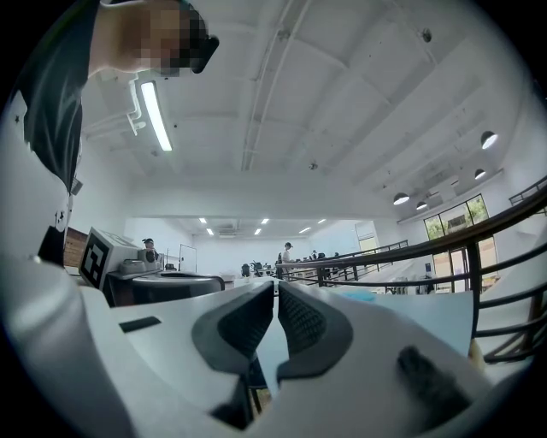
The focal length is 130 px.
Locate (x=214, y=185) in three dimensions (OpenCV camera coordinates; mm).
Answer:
(-1510, -865, 3048)

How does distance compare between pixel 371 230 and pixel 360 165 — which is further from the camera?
pixel 371 230

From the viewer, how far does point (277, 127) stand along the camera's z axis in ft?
8.073

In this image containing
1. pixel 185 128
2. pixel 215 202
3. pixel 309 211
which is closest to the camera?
pixel 185 128

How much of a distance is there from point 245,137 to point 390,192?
6733 mm

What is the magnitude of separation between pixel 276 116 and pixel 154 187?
11.030 ft

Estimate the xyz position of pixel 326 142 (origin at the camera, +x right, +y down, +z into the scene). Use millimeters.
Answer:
(1379, -2043, 3013)

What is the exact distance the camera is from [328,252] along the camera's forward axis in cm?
515.7

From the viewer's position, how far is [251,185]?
10.975 ft

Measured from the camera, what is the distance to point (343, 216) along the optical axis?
408.7cm

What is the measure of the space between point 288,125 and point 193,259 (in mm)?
5047

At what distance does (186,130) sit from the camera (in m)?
2.015

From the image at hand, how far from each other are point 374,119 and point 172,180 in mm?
5278

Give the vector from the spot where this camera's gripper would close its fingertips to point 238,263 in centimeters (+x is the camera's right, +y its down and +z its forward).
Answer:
(-151.6, 183.8, 526.3)

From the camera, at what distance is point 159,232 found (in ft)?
12.586

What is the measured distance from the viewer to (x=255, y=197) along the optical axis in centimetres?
329.5

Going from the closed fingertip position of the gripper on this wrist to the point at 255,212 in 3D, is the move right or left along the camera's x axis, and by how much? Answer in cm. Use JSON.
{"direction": "left", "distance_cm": 46.2}

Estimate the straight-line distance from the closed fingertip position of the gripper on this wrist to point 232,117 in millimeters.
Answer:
2875

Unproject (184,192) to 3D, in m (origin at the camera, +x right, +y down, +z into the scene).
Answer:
(-2.198, -0.672, 2.776)

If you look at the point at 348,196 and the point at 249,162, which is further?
the point at 348,196

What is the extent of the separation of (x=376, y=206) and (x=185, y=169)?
23.485 feet

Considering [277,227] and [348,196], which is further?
[277,227]

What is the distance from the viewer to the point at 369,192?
490.2 centimetres

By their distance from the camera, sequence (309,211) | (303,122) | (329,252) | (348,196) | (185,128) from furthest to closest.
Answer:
(329,252) > (348,196) > (309,211) > (303,122) > (185,128)

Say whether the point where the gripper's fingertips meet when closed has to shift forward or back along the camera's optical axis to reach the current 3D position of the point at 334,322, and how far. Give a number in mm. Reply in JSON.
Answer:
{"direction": "back", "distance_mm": 63}

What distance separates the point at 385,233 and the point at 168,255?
9156 millimetres

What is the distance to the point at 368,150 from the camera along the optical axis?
3.125 metres
